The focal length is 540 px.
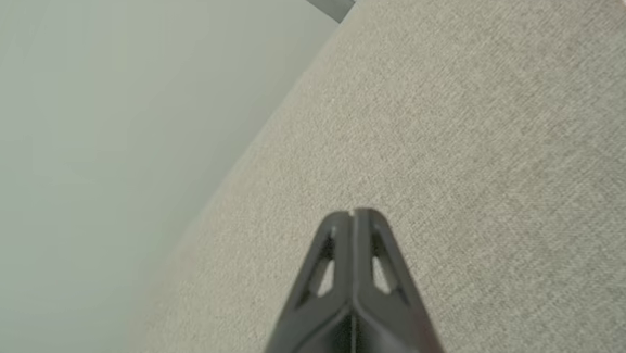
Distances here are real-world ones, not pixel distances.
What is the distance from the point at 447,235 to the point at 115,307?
973 millimetres

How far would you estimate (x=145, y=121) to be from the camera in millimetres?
830

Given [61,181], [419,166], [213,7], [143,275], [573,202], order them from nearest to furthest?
1. [573,202]
2. [419,166]
3. [213,7]
4. [61,181]
5. [143,275]

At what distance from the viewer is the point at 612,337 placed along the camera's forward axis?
0.482 feet

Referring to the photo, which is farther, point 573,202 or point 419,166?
point 419,166

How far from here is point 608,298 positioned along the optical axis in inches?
5.97

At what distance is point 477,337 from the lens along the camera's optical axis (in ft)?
0.599

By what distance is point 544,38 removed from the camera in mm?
214

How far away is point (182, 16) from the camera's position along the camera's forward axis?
0.745 meters

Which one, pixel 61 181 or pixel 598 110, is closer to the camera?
pixel 598 110

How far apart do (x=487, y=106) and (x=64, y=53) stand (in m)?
0.696

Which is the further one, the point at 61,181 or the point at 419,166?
the point at 61,181

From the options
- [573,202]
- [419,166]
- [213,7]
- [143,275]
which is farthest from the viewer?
[143,275]

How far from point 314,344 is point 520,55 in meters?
0.185

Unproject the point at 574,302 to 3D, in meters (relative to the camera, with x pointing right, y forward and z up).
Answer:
(0.079, 0.159, -0.038)

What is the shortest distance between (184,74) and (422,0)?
54.1 cm

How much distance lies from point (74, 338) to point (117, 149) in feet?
1.543

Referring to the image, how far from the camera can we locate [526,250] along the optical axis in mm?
180

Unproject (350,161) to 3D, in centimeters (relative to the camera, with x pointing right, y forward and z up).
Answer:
(2.1, 30.0, 0.9)

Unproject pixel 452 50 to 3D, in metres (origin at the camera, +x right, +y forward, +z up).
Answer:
(0.069, 0.264, 0.063)

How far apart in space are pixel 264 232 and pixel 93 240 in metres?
0.696

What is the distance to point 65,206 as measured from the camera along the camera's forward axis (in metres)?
0.906

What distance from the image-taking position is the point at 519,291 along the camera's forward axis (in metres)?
0.176
